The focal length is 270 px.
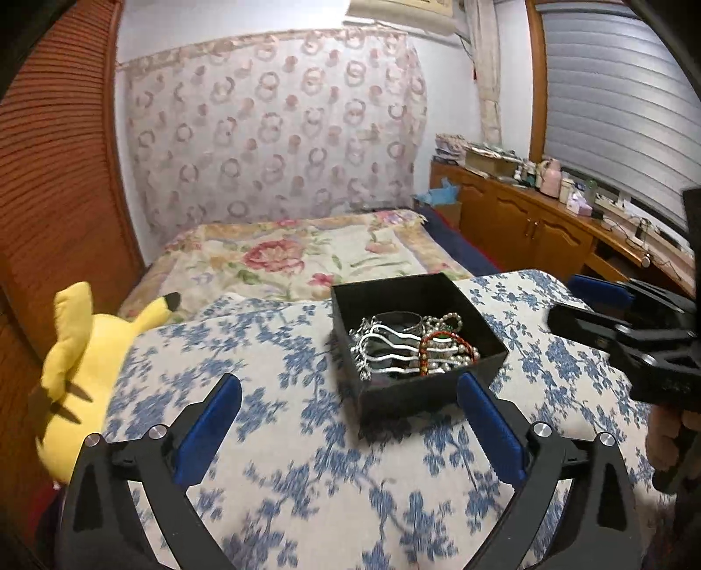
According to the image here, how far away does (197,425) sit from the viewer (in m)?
0.070

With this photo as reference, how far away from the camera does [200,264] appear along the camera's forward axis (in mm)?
960

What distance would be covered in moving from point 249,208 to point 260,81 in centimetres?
98.9

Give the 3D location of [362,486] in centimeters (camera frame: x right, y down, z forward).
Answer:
(0.9, 13.7, 16.3)

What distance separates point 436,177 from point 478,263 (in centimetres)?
135.3

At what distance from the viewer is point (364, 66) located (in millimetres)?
1440

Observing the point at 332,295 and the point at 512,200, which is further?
the point at 512,200

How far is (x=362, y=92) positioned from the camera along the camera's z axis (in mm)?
1567

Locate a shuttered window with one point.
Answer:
(614, 92)

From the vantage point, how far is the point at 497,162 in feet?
4.563

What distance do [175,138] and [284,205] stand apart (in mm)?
1031

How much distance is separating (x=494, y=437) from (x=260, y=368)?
0.227 m

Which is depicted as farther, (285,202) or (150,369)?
(285,202)

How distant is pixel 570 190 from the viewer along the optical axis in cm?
106.1

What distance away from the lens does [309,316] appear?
1.043 ft

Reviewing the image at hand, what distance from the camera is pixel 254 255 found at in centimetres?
106.6

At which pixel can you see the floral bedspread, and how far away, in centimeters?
[307,482], 16.4 centimeters

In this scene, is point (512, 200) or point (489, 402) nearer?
point (489, 402)

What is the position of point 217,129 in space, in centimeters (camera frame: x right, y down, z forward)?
(-93.2, -119.2, 145.9)
